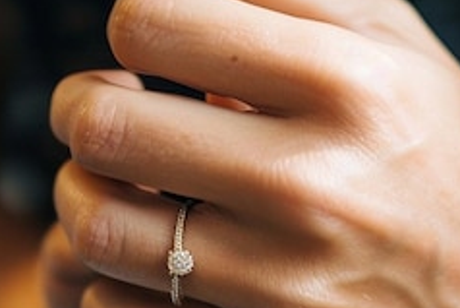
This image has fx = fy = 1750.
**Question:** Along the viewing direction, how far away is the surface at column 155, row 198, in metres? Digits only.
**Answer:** 0.324

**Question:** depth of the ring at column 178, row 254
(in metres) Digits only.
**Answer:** 0.318

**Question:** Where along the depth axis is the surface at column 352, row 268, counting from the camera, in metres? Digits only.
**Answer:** 0.319

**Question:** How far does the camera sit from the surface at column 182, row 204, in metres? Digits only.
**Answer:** 0.324

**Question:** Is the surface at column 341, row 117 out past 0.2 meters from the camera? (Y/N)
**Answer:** Y.

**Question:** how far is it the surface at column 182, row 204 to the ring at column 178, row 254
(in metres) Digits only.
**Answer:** 0.011

